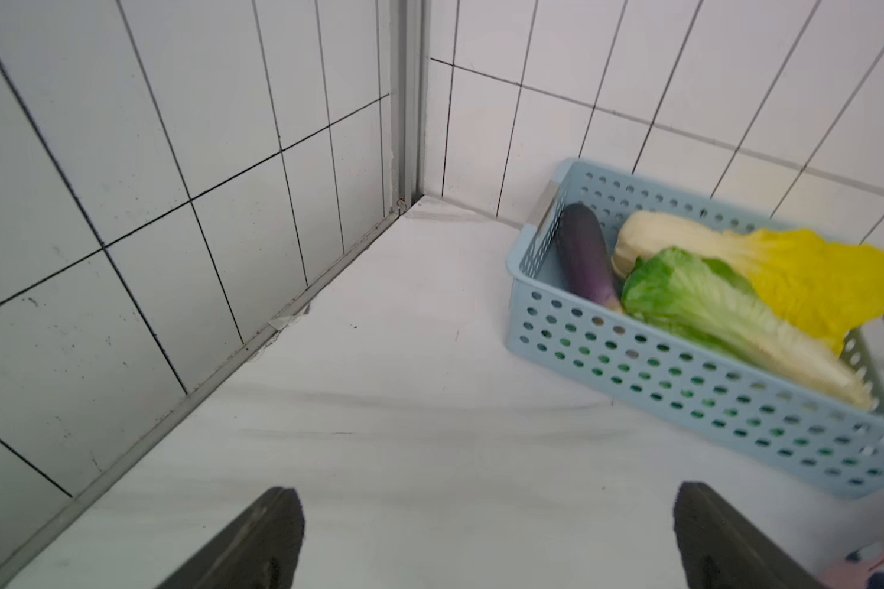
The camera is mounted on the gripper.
To center on the blue basket at <855, 451>, the arm must translate right.
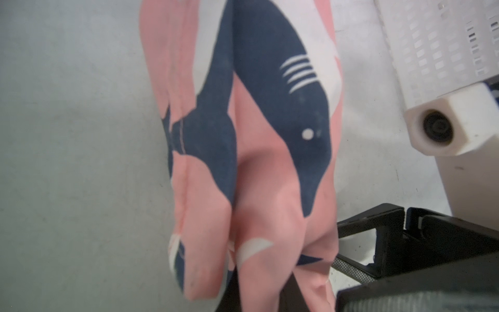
To center on the white perforated basket at <442, 35>, the arm must translate right.
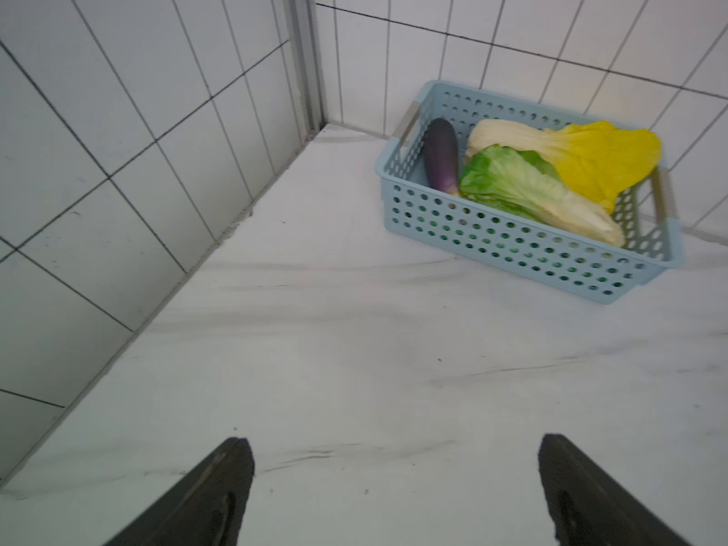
To center on the blue basket at <582, 266>, the arm must translate right.
